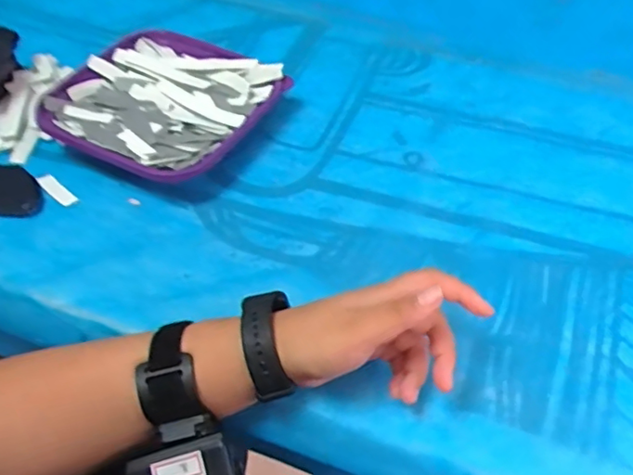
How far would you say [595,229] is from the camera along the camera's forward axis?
0.516 m

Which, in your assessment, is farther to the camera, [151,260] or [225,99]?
[225,99]

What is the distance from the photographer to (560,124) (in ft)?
2.058

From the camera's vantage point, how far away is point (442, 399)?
40.1 centimetres

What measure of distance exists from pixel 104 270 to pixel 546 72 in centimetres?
56.0

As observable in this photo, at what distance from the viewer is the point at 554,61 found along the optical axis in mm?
743

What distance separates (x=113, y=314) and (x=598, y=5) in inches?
30.25

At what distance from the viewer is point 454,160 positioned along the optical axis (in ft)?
1.883

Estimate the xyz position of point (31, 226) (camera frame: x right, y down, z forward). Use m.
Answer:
(-0.238, -0.009, 0.494)

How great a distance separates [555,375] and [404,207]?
185mm

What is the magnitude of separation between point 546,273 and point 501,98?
0.250 m

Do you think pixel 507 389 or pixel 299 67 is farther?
pixel 299 67

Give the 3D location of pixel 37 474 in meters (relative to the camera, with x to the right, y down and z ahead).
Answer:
(-0.173, 0.147, 0.367)

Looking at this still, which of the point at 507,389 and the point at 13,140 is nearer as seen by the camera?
the point at 507,389

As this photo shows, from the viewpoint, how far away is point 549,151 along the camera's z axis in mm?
592

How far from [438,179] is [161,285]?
26.8cm

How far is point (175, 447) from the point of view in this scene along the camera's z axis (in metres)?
0.361

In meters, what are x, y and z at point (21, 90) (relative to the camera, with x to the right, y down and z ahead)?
(-0.290, -0.145, 0.582)

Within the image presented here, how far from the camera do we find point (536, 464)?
37.2cm

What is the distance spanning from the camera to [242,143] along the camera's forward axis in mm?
544

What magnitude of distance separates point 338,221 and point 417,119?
176 mm

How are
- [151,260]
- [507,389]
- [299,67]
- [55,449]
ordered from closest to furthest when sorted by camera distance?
[55,449]
[507,389]
[151,260]
[299,67]

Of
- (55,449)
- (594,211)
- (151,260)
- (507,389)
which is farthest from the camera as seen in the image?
(594,211)
